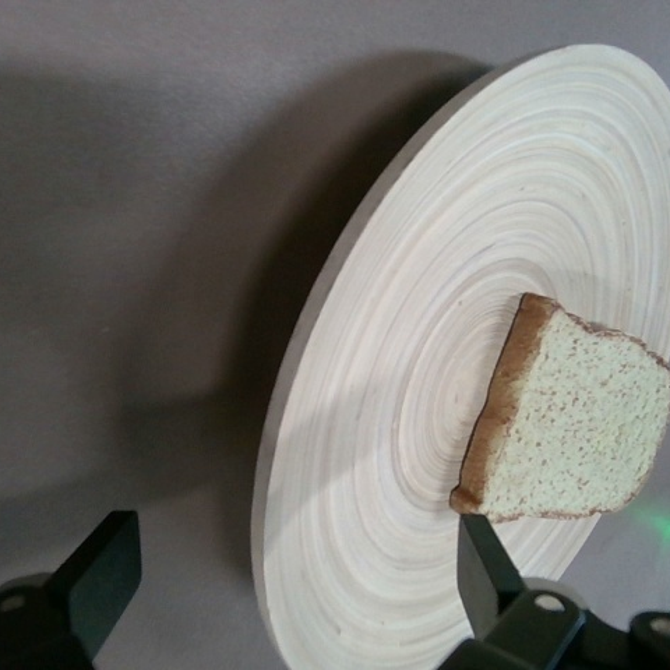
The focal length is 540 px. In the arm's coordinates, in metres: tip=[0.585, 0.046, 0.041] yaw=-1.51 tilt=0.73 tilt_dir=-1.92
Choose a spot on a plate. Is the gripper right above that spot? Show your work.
Plate: at (441, 420)
Going straight down, the gripper lands at: (280, 529)
Gap right in the image ≈ 0.110 m
Gap up in the image ≈ -0.013 m (as if seen from straight overhead; perspective puts the point's pixel above the landing spot)
Image right, in the arm's axes = (cos(yaw), sin(yaw)) = (cos(-1.51), sin(-1.51)) = (0.061, -0.998)
Image up, in the arm's axes = (-sin(yaw), cos(yaw)) = (0.998, 0.061)
Move = gap right × image right + gap up × image up = 0.110 × (0.061, -0.998) + (-0.013) × (0.998, 0.061) = (-0.006, -0.111) m
Goal = tip + move = (0.585, 0.046) + (-0.006, -0.111) = (0.579, -0.065) m
Length of the move = √((-0.006)² + (-0.111)²) = 0.111 m
Lined up (within 0.02 m)? 0.111 ≥ 0.02, so no
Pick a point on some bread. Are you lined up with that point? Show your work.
Bread: at (572, 426)
Going straight down, the gripper lands at: (280, 529)
Gap right in the image ≈ 0.188 m
Gap up in the image ≈ -0.033 m (as if seen from straight overhead; perspective puts the point's pixel above the landing spot)
Image right, in the arm's axes = (cos(yaw), sin(yaw)) = (cos(-1.51), sin(-1.51)) = (0.061, -0.998)
Image up, in the arm's axes = (-sin(yaw), cos(yaw)) = (0.998, 0.061)
Move = gap right × image right + gap up × image up = 0.188 × (0.061, -0.998) + (-0.033) × (0.998, 0.061) = (-0.021, -0.190) m
Goal = tip + move = (0.585, 0.046) + (-0.021, -0.190) = (0.564, -0.144) m
Length of the move = √((-0.021)² + (-0.190)²) = 0.191 m
Lined up (within 0.02 m)? 0.191 ≥ 0.02, so no
